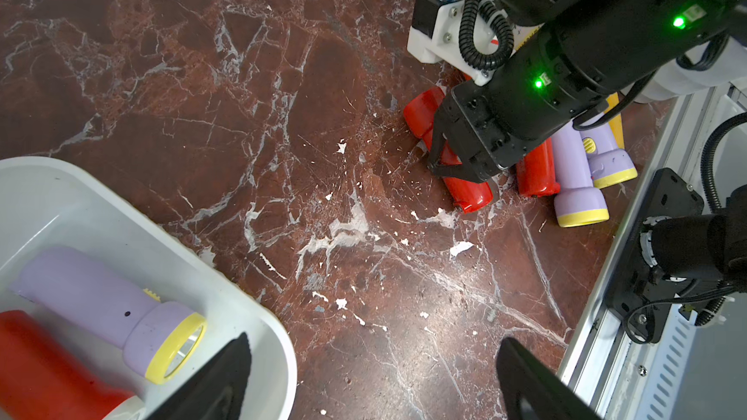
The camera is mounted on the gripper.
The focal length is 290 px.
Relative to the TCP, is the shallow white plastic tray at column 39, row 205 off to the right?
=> no
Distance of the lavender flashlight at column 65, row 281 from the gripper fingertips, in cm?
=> 23.8 centimetres in a straight line.
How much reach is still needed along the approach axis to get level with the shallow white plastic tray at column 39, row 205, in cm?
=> The shallow white plastic tray at column 39, row 205 is 12.4 centimetres ahead.
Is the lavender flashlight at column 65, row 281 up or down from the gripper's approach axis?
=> To aim directly at the lavender flashlight at column 65, row 281, the end effector must shift, in its own frame, down.
